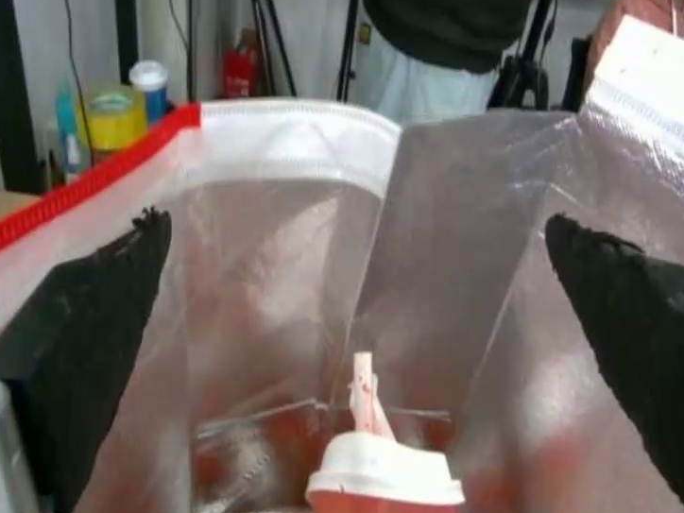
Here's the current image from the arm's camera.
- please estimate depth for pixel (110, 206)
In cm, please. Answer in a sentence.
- The range from the camera to pixel (110, 206) is 15.7 cm.
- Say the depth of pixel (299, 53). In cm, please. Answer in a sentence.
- From where the picture was taken, pixel (299, 53) is about 275.5 cm away.
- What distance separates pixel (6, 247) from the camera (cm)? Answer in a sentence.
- Pixel (6, 247) sits 13.0 cm from the camera.
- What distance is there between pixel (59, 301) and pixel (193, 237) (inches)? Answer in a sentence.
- distance from pixel (59, 301) to pixel (193, 237) is roughly 5.2 in
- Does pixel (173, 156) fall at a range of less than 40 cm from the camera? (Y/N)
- Y
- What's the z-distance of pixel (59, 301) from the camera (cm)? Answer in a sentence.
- Looking through the camera, pixel (59, 301) is about 8.0 cm away.
